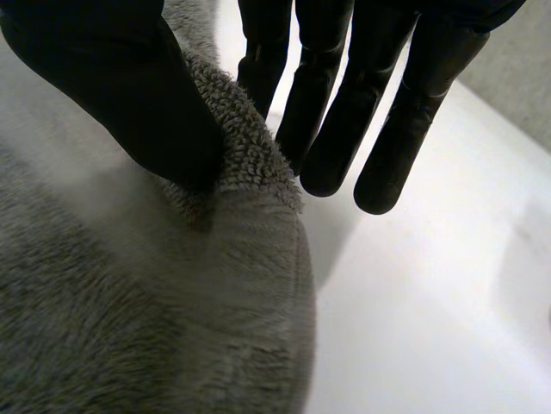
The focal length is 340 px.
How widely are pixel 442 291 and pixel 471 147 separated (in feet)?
0.823

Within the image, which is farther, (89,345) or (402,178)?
(402,178)

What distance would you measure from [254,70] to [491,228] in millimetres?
225

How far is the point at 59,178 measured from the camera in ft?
0.399

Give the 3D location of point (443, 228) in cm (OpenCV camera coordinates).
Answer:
(11.4, 1.7, 22.5)

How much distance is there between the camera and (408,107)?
0.113 m

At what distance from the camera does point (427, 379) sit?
0.138m

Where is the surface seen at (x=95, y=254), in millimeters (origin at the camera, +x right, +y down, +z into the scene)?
(-56, 16, 107)

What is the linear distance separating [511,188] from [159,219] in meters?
0.358

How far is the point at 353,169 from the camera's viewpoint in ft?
0.721

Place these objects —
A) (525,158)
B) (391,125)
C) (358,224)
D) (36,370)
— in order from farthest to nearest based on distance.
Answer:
(525,158)
(358,224)
(391,125)
(36,370)

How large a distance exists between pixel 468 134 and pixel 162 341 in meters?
0.419

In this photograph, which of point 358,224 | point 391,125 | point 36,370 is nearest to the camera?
point 36,370

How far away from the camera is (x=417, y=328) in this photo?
15.4 cm

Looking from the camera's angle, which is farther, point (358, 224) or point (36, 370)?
point (358, 224)

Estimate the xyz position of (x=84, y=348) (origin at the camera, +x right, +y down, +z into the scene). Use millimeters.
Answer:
(-51, 39, 91)

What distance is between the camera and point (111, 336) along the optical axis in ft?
0.308

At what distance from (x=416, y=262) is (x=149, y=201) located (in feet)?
0.471

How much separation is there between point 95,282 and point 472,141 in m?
0.407

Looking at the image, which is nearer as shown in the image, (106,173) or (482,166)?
(106,173)

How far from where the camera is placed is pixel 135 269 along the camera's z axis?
10.7cm

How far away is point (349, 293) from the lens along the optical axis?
0.491 ft

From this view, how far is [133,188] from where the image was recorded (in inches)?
5.11
